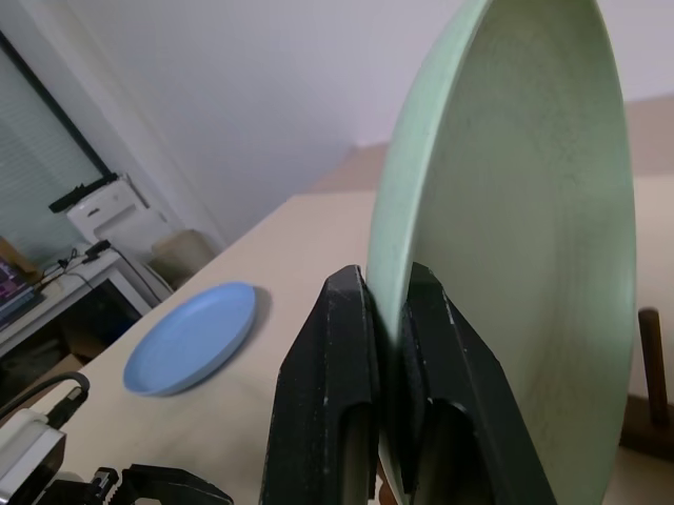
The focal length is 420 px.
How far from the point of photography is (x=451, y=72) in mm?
72

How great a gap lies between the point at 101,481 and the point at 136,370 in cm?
31.4

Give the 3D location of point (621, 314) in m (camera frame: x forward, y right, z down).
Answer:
(0.193, 0.136, 0.029)

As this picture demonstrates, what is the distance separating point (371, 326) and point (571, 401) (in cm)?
14.8

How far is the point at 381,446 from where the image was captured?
72mm

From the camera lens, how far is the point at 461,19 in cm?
7.9

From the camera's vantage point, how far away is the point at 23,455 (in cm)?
18.7

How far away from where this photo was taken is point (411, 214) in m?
0.070

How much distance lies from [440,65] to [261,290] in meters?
0.534

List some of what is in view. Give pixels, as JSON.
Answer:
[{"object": "white machine", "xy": [106, 216]}]

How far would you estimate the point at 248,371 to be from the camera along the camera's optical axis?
0.451 metres

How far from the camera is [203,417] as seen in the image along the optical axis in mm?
426

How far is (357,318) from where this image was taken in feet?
0.220

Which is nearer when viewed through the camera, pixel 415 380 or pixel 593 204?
pixel 415 380

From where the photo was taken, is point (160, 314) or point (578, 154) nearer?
point (578, 154)

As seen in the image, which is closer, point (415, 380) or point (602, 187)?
point (415, 380)

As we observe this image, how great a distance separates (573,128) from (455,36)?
123mm

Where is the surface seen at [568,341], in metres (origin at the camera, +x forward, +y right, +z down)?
(0.184, 0.105, 0.040)
